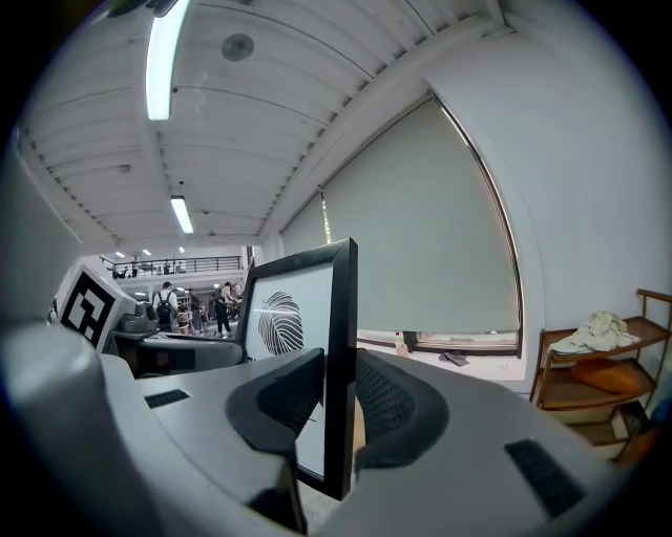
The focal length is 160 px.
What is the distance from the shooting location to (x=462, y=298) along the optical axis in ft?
3.507

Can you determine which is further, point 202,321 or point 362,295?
point 202,321

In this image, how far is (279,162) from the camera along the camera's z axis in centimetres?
218.3

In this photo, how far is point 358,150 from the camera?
5.842 ft

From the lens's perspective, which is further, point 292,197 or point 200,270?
point 200,270

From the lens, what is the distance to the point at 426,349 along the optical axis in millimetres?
1381

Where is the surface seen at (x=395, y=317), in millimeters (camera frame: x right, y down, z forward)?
(605, 517, 1573)

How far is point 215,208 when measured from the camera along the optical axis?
9.205 ft

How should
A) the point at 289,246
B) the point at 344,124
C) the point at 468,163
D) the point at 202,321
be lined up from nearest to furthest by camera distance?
the point at 468,163 → the point at 344,124 → the point at 289,246 → the point at 202,321

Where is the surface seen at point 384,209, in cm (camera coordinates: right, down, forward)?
(50.4, -62.5, 160.2)

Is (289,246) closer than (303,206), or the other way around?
(303,206)

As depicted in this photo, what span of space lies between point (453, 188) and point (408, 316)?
121.8cm

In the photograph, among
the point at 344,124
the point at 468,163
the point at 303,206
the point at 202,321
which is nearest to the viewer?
the point at 468,163

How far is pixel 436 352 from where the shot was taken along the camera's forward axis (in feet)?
4.245

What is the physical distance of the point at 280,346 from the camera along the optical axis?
5.19 inches

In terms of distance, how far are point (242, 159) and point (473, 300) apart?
325.0 centimetres

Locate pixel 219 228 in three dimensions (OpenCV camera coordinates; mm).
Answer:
(-3106, -1055, 3602)

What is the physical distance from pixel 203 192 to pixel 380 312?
355.3 centimetres

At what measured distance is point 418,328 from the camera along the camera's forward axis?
1374 millimetres

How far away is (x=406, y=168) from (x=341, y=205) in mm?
1003

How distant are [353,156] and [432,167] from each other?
3.696 feet

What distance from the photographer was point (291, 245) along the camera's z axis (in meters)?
3.506

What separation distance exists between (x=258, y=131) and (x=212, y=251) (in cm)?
613.4
